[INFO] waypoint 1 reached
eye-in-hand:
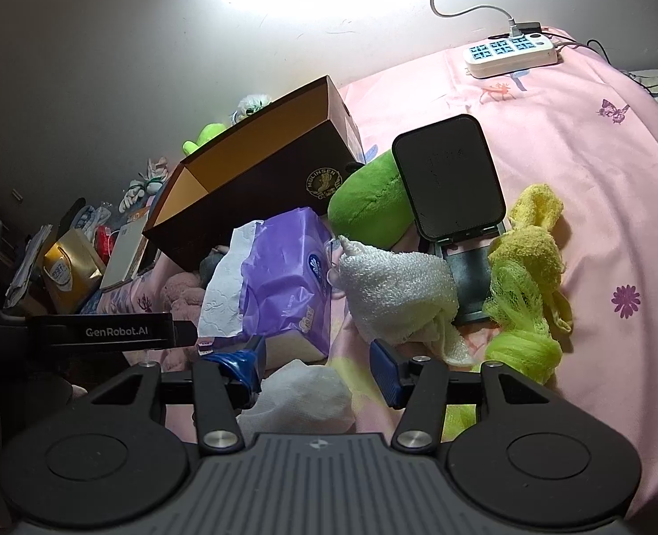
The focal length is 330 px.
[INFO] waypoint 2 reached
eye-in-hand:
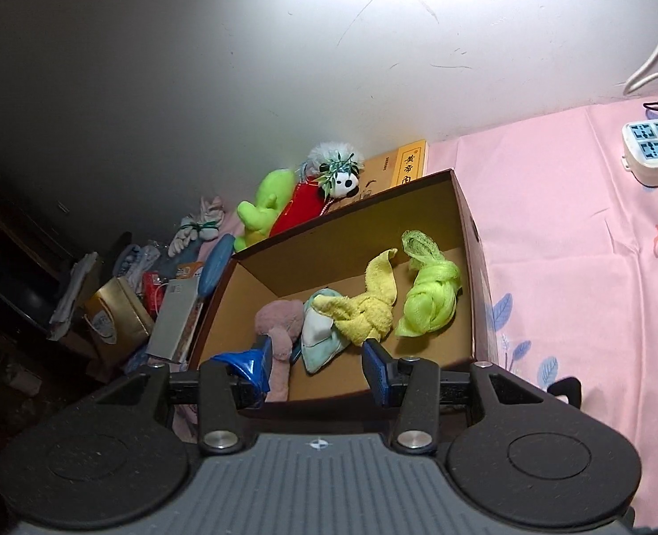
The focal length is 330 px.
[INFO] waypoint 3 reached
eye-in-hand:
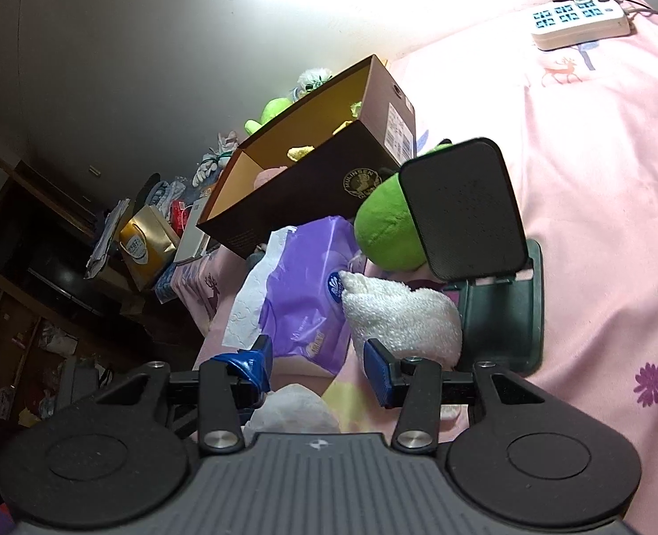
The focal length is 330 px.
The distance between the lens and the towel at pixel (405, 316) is 0.204 m.
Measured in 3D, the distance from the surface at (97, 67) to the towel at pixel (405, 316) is 1.304 m.
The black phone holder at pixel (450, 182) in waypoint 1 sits 0.225 m from the camera.
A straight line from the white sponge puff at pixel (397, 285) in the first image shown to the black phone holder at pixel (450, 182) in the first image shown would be 0.085 m long.
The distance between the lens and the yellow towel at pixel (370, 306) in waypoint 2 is 0.354 m.
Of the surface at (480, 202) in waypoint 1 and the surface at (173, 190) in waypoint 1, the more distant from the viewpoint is the surface at (173, 190) in waypoint 1.
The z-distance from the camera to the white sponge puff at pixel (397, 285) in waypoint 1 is 0.219 m.
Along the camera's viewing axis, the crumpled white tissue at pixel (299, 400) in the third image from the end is 0.208 m out.
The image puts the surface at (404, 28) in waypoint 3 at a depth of 0.543 m.
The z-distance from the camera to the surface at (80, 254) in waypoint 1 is 0.783 m.
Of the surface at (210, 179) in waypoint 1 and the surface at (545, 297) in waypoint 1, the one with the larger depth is the surface at (210, 179) in waypoint 1.
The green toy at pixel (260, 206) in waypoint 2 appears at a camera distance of 0.635 m.
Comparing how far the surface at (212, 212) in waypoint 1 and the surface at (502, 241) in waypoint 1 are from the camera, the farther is the surface at (212, 212) in waypoint 1.
